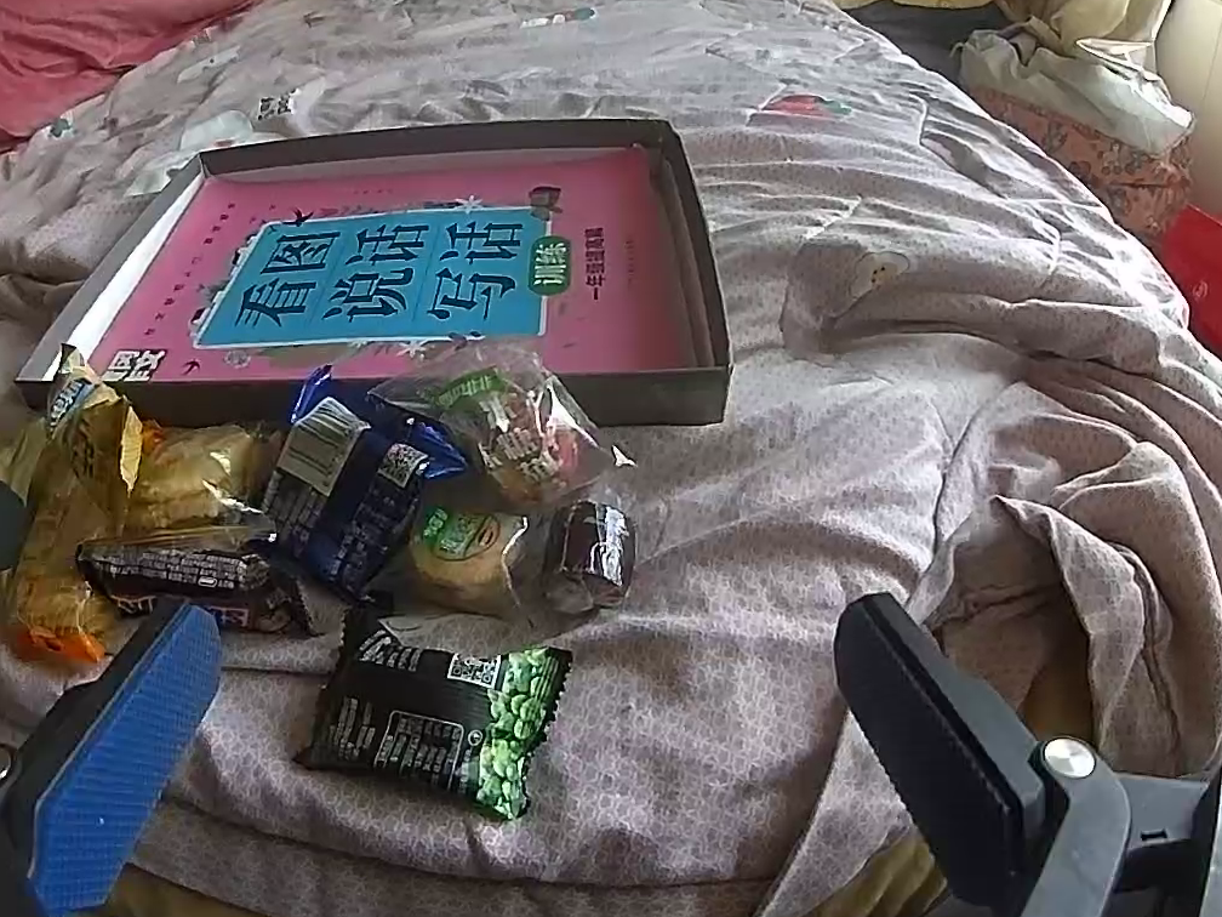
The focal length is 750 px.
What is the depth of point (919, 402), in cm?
27.5
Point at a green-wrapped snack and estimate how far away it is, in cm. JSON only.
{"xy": [435, 717], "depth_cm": 18.3}
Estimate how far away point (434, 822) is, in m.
0.173
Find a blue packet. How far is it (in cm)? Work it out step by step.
Location: (355, 460)
Edges: (286, 437), (407, 527)
Size in pixels = √((407 - 286)² + (527 - 437)²) = 151 px
Real size ≈ 5.0 cm
Depth = focal length · real size / size in pixels = 750 · 5.0 / 151 = 24.8 cm
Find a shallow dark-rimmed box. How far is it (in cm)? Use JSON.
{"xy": [274, 263], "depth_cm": 38.2}
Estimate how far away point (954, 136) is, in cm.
46.5
